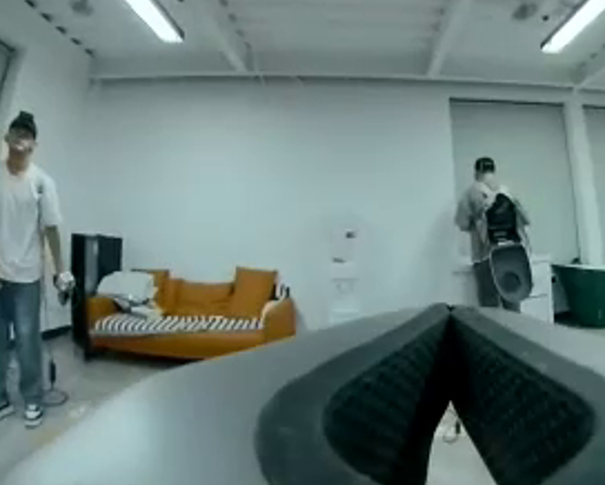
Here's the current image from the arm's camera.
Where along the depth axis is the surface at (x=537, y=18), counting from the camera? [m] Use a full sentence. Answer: The distance from the camera to the surface at (x=537, y=18) comes out to 1.82m.
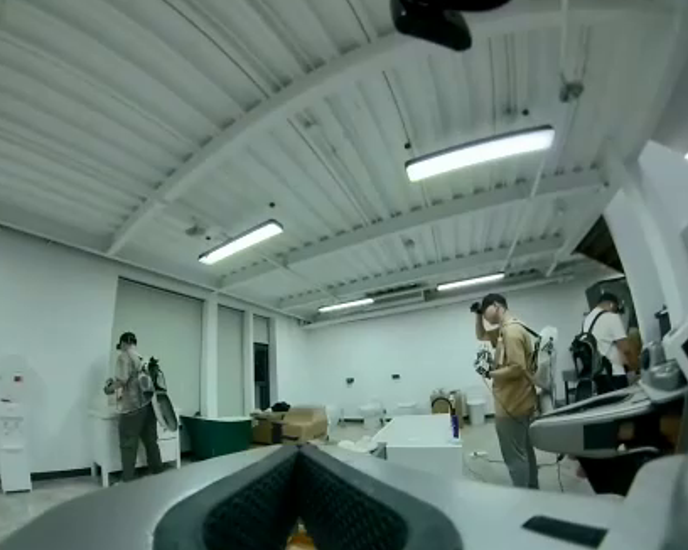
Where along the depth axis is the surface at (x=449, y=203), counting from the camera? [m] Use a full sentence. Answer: The distance from the camera to the surface at (x=449, y=203) comes out to 2.75m.
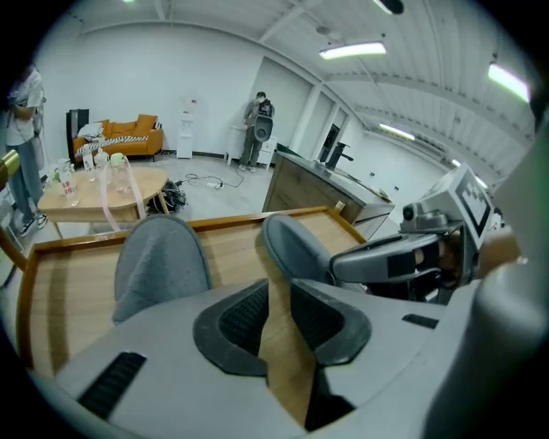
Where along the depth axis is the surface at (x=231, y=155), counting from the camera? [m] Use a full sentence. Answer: The distance from the camera to the surface at (x=231, y=155) comes out to 2.38m.
